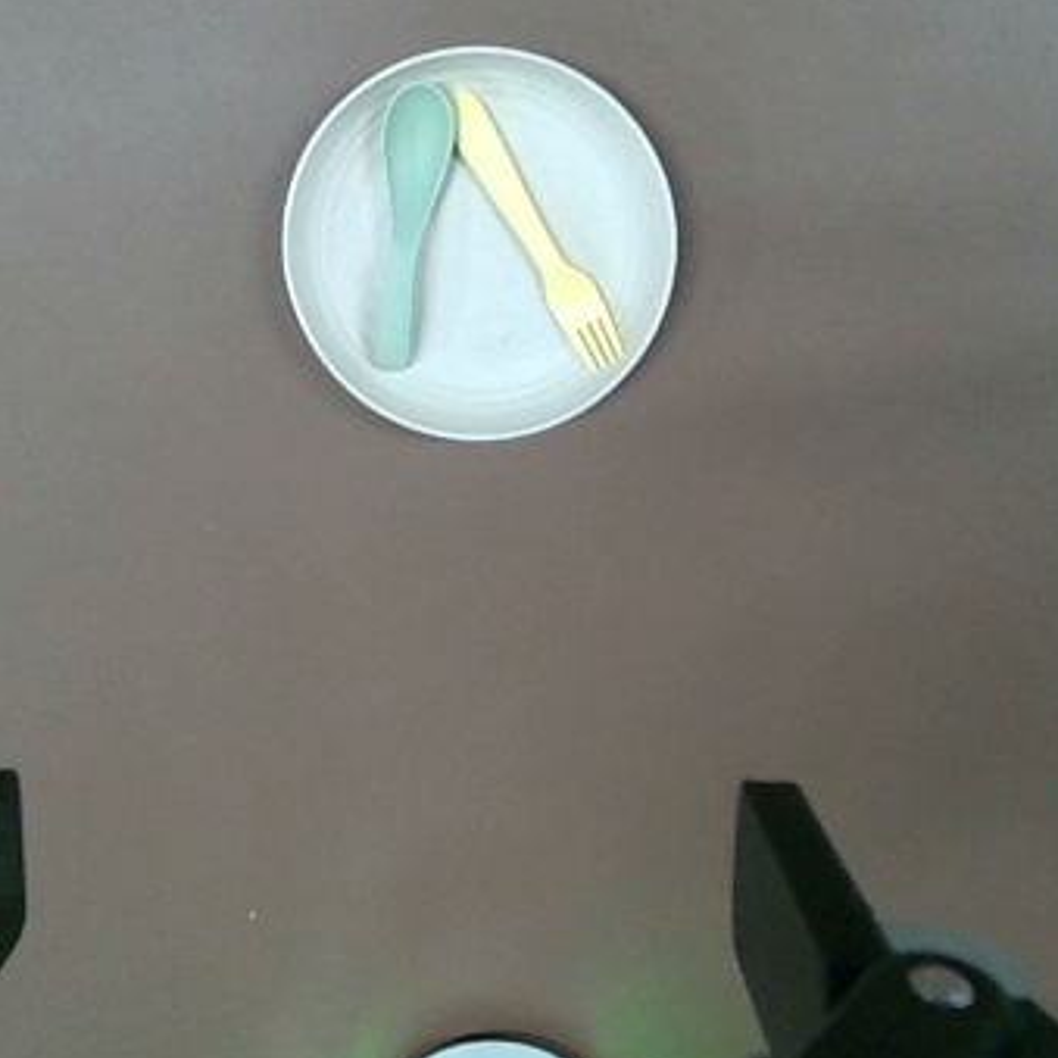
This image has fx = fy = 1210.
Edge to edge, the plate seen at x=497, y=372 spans 7.9 inches.
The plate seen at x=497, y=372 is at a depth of 25.4 inches.
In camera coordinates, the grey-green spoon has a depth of 23.9 inches.
